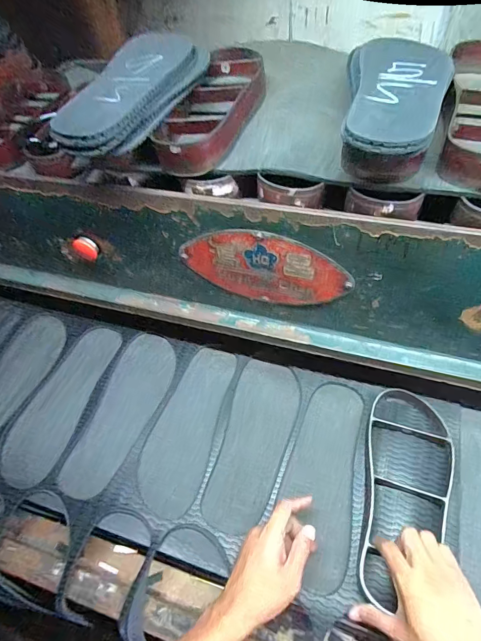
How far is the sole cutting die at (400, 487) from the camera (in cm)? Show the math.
Endpoints: (406, 390), (392, 612)
Physical span: about 29.9 cm
Span in the image = sqrt((406 - 392)^2 + (612 - 390)^2) = 222 px
Focal length: about 380 px
Distance = focal length * physical span / span in the image = 380 * 29.9 / 222 = 51.2 cm
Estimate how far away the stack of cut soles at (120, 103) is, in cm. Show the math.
Endpoints: (70, 153), (187, 38)
Physical span: about 20.1 cm
Span in the image = sqrt((187 - 70)^2 + (153 - 38)^2) = 164 px
Distance = focal length * physical span / span in the image = 380 * 20.1 / 164 = 46.6 cm
